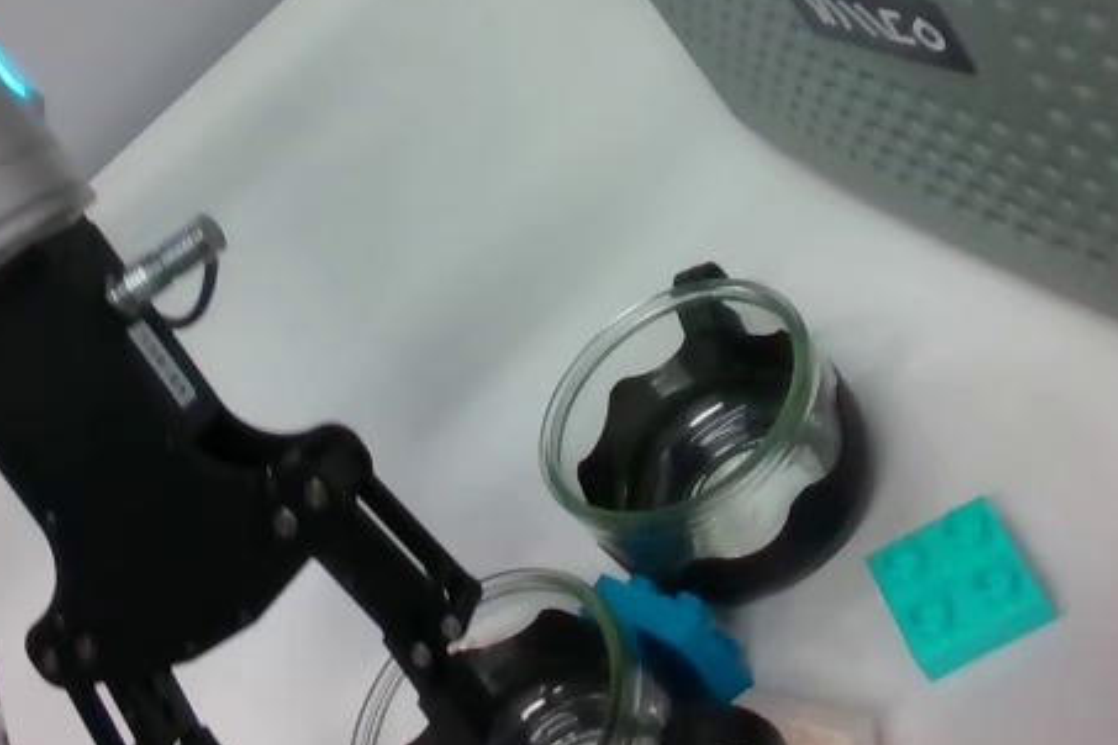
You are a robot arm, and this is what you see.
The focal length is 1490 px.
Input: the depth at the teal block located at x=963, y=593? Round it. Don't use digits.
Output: thirteen inches
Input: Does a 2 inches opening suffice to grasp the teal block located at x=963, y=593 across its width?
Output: yes
